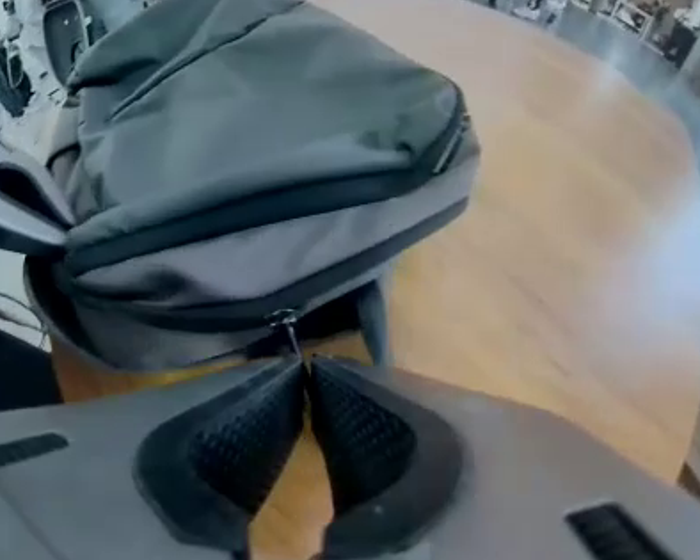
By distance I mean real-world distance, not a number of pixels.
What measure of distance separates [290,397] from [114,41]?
389 mm

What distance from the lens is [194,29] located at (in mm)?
176

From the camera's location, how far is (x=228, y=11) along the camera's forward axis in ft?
0.568

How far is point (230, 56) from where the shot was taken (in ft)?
0.554

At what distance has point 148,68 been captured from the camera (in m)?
0.180

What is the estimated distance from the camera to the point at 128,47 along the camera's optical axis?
162 mm

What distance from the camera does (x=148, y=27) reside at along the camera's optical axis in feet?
0.527

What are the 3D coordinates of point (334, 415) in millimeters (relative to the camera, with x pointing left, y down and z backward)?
(5, 51, -99)

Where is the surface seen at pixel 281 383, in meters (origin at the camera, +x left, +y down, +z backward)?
(0.024, 0.038, -0.094)

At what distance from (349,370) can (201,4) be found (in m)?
0.370

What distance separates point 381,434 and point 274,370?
0.042 m

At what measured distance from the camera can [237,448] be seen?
0.243ft

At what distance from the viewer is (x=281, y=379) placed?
9.3cm

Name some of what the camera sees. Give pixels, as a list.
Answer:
- bag [249,141]
